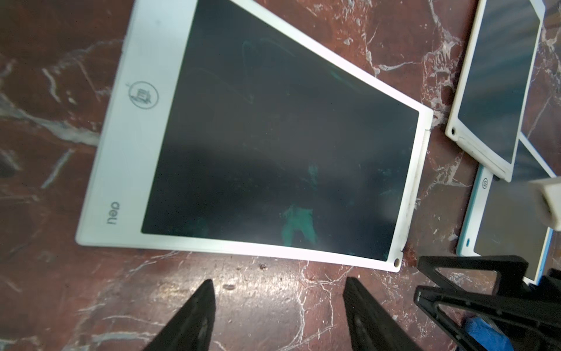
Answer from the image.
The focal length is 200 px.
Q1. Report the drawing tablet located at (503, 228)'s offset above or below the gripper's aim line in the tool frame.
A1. down: 10.5 centimetres

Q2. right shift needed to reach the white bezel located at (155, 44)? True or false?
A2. false

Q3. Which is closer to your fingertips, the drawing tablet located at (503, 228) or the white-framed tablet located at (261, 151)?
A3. the white-framed tablet

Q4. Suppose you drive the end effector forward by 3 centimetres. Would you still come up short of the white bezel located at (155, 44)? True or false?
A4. true

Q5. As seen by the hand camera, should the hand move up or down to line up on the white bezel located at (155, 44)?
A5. up

